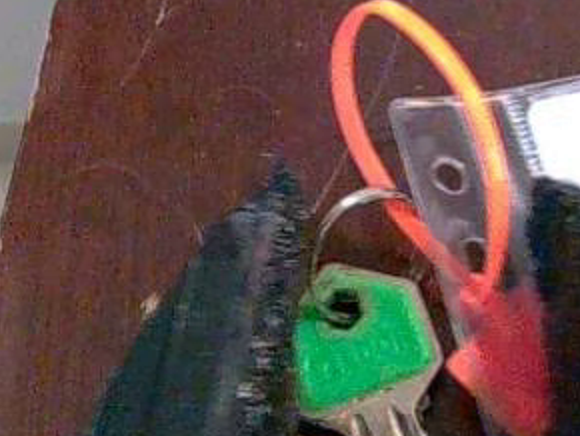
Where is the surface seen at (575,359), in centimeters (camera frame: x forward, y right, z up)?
(9.2, 3.2, -1.6)

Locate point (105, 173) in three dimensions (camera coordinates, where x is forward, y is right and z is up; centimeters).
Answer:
(13.5, -3.0, 0.8)

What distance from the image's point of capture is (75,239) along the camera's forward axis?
0.424 feet

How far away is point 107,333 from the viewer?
12.1 cm

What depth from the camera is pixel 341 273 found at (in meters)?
0.114

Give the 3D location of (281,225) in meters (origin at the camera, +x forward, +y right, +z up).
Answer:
(0.096, -0.001, -0.001)

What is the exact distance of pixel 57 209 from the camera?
0.435ft

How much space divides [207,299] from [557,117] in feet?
0.223

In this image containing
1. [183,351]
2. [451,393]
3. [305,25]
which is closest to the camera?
[183,351]

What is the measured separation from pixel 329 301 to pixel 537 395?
0.030m

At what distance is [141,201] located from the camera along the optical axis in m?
0.131

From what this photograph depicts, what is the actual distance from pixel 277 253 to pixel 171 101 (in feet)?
0.187

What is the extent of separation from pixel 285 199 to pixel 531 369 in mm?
40

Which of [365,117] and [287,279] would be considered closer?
[287,279]

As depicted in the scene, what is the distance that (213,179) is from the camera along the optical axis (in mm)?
130

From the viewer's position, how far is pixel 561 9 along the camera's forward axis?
0.136 meters

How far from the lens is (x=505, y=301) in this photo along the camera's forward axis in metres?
0.111

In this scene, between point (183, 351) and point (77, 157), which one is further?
point (77, 157)

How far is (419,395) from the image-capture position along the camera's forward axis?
0.345 ft

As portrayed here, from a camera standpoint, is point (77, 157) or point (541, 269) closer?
point (541, 269)

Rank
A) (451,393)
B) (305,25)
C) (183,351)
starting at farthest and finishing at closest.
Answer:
(305,25) > (451,393) > (183,351)

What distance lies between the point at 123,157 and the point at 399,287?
0.175ft
